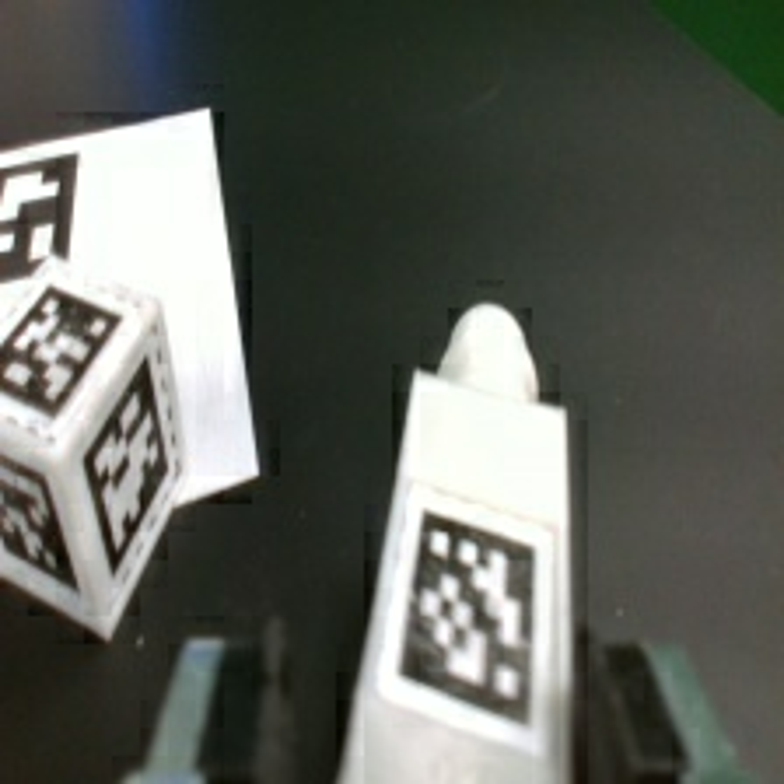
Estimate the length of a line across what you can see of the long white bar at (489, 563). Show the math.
Physical span ≈ 3.1 cm
Edge pixels: (383, 563), (568, 563)
Apparent span = 568 - 383 = 185 px
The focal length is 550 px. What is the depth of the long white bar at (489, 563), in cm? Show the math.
Depth = focal length * physical span / apparent span = 550 * 3.1 / 185 = 9.2 cm
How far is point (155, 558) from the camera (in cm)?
13.0
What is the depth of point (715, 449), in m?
0.151
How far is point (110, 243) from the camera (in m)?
0.189
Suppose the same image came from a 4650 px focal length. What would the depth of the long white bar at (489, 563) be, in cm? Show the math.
Depth = focal length * physical span / apparent span = 4650 * 3.1 / 185 = 77.9 cm
